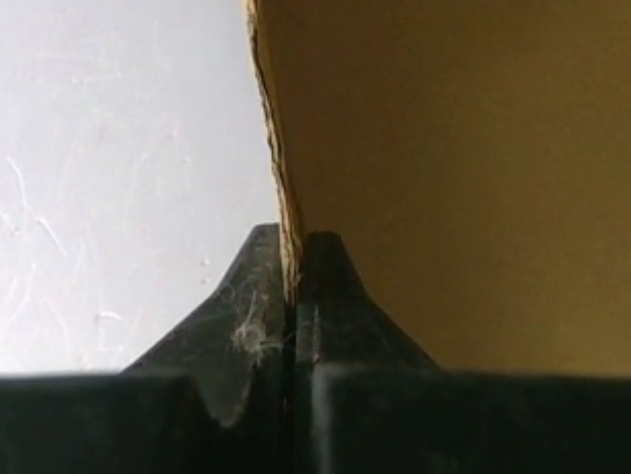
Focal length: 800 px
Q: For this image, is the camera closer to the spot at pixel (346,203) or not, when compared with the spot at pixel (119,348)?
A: yes
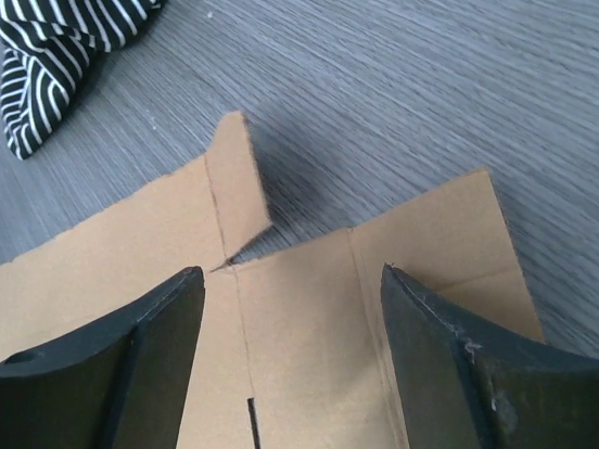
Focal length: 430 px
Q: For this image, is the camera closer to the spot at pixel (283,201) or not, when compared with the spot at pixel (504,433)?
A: no
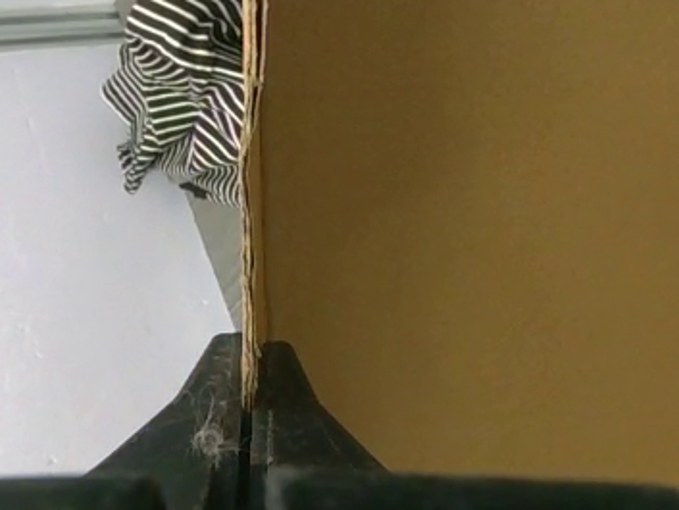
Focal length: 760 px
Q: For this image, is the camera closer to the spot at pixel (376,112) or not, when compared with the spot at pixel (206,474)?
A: no
